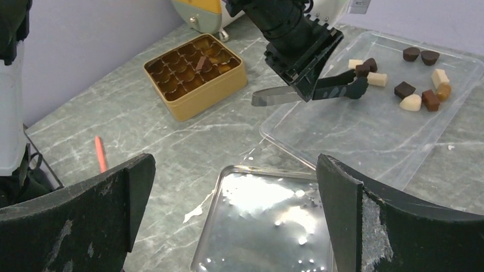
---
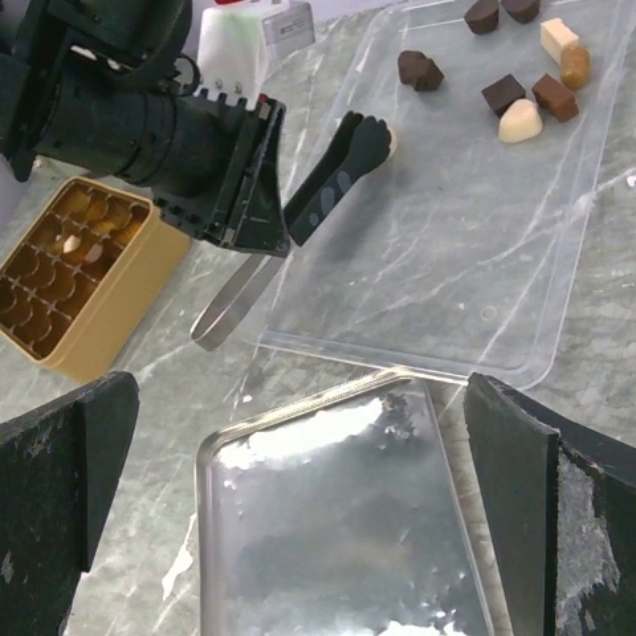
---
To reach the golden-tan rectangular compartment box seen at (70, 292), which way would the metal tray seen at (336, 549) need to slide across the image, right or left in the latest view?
left
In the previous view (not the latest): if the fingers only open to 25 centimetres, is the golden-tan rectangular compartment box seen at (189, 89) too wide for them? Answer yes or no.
no
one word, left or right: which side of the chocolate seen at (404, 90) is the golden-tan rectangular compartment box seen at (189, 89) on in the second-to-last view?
left
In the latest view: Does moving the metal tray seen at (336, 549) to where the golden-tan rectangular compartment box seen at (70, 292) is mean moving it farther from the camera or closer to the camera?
farther
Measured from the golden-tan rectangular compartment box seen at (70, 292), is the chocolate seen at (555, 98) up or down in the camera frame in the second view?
up
